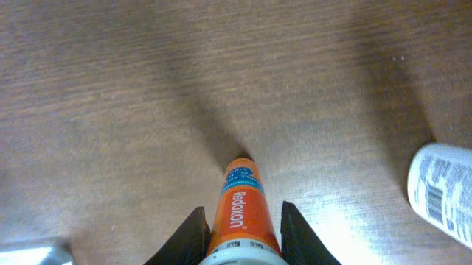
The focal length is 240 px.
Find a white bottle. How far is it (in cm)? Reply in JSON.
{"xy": [439, 175], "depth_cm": 16.8}
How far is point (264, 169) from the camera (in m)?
0.20
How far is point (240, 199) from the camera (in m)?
0.10
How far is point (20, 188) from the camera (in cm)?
20.6
